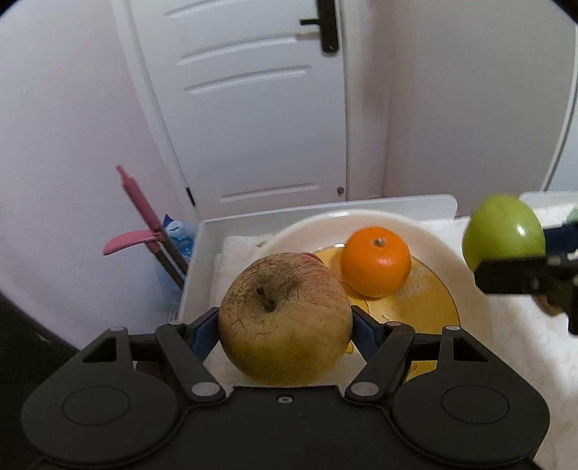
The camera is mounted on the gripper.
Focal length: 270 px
Question: Is the spot at pixel 130,46 less than 40 cm from the camera?
Answer: No.

Question: Taking depth into account, what's the distance between the spot at pixel 213,212 and the spot at pixel 139,134? Round it. Tell me briefly.
Answer: Looks like 57 cm.

Question: Checking: how far is the spot at pixel 285,320 from my camera right now? Round it. Tell me briefly.
Answer: Estimated at 11 cm.

Question: Report the depth value at the spot at pixel 423,183. Round it. Answer in a sentence.
Answer: It's about 84 cm away.

Question: How far is it from the spot at pixel 423,183 over to the spot at pixel 285,320? Round it. Tell me briefly.
Answer: 91 cm or so.

